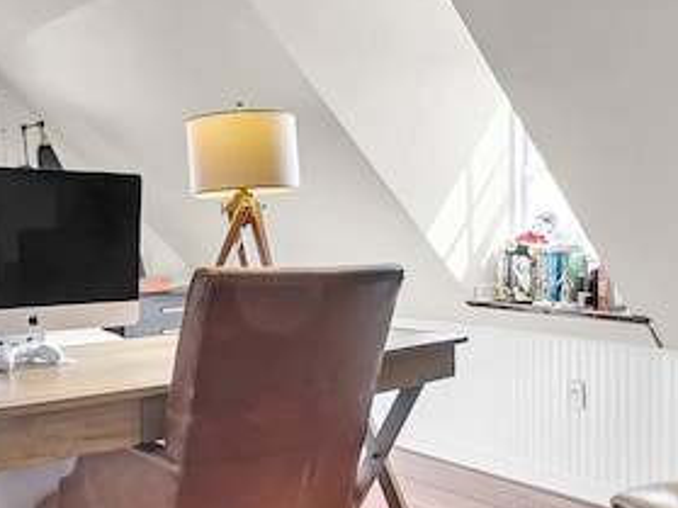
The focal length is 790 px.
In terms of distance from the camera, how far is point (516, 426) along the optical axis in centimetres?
346

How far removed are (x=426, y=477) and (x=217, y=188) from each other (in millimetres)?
1814

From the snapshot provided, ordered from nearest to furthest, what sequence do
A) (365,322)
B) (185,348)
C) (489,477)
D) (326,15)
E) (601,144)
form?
(185,348)
(365,322)
(601,144)
(326,15)
(489,477)

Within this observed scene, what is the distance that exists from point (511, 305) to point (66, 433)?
7.29 feet

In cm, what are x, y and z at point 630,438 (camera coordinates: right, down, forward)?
(111, 70, 308)

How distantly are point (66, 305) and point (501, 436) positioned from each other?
2.14 m

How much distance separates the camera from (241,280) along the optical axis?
1.48 metres

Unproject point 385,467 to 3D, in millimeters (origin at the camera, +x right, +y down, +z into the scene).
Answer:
(134, 637, 2375)

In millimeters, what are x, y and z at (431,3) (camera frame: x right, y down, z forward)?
(365, -1004, 3146)

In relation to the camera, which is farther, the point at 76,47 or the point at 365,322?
the point at 76,47

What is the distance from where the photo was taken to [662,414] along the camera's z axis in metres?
2.99

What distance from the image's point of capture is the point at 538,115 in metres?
2.47

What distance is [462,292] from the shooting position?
3.60 metres

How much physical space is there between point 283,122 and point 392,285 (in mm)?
845

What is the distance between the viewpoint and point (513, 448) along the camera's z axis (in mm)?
3466

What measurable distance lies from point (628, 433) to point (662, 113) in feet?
4.55

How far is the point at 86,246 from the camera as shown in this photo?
2.12 m

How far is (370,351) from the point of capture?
1.82m

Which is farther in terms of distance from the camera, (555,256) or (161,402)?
(555,256)

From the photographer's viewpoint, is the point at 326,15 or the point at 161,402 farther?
the point at 326,15

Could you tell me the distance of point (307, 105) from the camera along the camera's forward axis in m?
3.21

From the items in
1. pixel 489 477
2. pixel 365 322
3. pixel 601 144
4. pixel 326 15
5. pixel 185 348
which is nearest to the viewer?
pixel 185 348

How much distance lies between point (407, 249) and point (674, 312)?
3.87 ft
